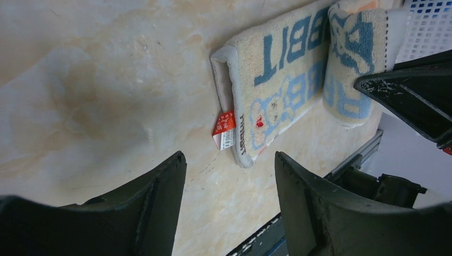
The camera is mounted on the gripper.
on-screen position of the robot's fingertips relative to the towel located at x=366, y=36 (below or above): Below
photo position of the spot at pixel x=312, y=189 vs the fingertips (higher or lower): Lower
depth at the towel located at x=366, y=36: 19.0 centimeters
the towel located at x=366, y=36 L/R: Right
